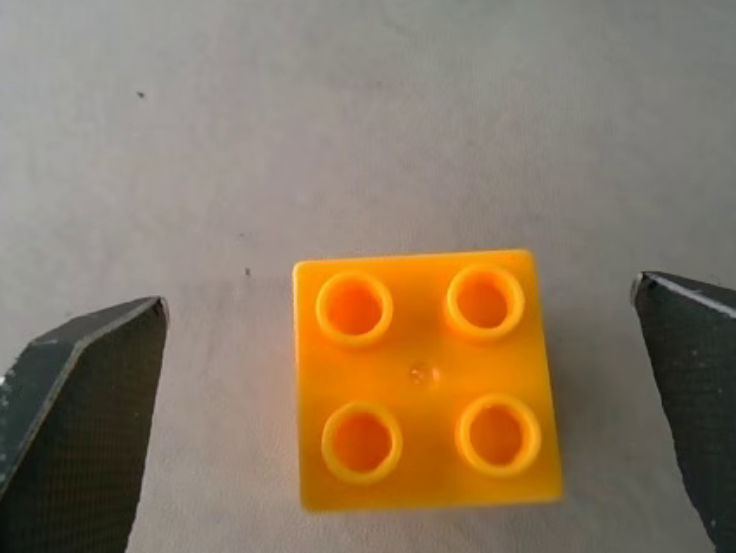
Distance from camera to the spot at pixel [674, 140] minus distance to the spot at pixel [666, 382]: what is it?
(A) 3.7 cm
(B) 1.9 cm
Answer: A
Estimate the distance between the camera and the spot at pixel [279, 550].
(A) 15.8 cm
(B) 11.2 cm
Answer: B
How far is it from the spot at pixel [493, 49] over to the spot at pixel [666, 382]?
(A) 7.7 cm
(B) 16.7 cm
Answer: A
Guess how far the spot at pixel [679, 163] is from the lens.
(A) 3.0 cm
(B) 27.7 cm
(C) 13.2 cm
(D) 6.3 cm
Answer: C
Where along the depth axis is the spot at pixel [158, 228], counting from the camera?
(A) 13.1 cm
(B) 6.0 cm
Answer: A
